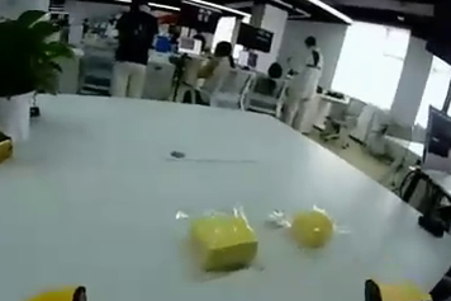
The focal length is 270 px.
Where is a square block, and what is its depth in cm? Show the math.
Pixel: (222, 240)
Endpoints: (193, 245), (256, 238)
Span in pixels = √((256 − 193)² + (245 − 238)²) = 63 px
Actual span ≈ 9.3 cm
Distance = focal length × actual span ÷ span in pixels = 270 × 9.3 ÷ 63 = 39.9 cm
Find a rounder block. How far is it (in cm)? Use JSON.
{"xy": [312, 227], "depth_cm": 45.9}
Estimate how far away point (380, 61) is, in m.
4.646
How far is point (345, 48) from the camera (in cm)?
531.5
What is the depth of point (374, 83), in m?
4.802
